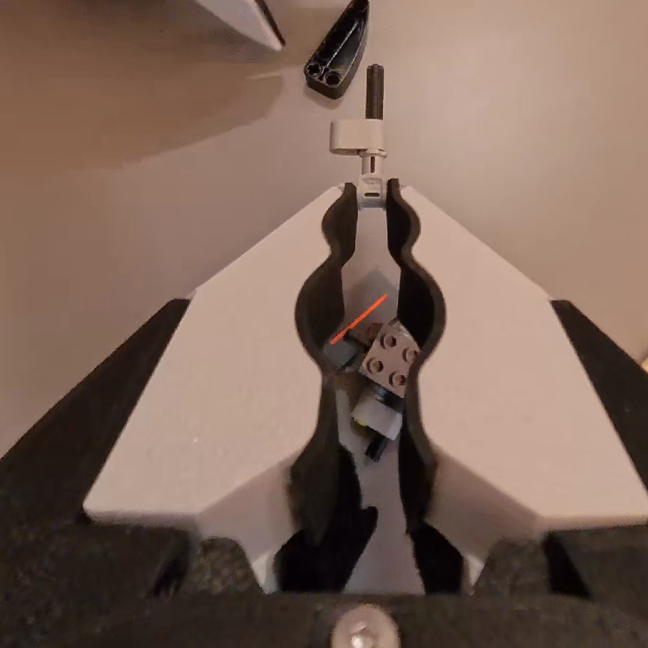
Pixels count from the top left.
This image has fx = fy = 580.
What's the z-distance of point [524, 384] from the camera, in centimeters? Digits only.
7.9
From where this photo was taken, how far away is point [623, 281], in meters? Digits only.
0.182
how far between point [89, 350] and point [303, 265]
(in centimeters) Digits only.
12.4
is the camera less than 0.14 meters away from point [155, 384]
Yes
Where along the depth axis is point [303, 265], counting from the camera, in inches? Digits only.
4.0
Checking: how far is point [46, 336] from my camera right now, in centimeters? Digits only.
20.4
